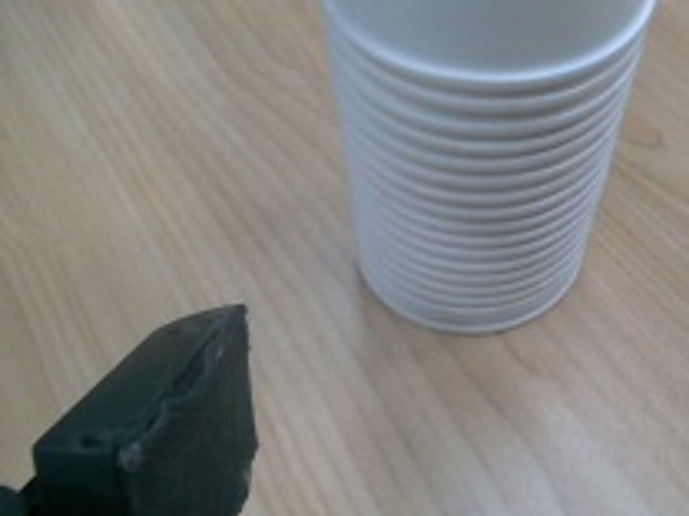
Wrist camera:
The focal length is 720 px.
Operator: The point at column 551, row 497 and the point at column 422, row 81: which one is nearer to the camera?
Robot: The point at column 422, row 81
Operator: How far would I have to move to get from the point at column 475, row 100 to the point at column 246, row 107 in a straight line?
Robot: 15.2 centimeters
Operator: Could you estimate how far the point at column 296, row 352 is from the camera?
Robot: 21.5 centimeters
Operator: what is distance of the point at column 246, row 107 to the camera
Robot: 27.9 centimeters
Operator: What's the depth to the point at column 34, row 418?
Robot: 21.2 centimeters
